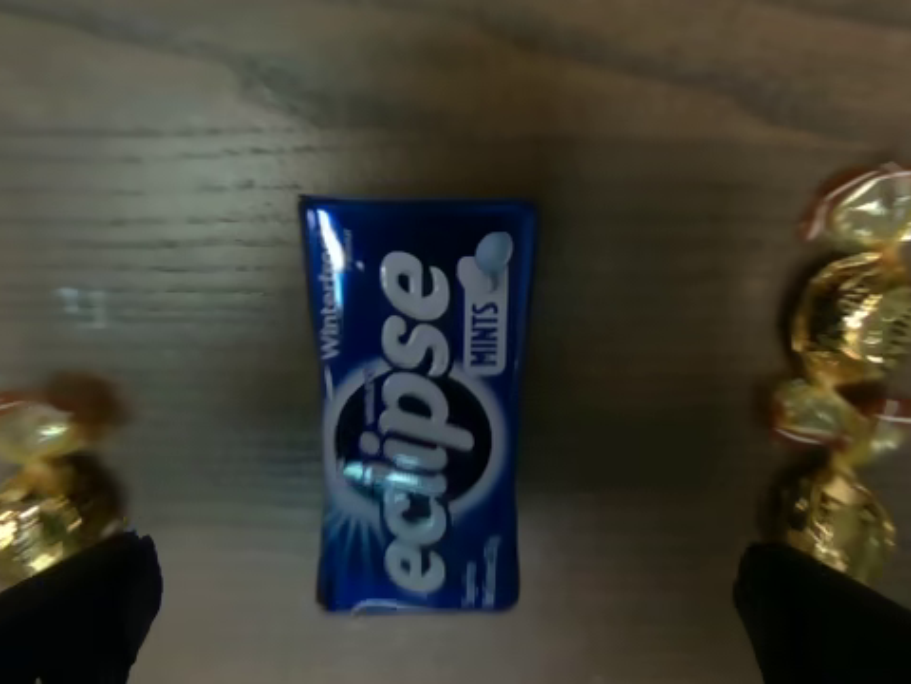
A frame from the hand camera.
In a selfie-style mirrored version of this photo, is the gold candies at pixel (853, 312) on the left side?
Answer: Yes
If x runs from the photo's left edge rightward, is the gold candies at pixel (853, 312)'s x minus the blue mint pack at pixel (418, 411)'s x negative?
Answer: No
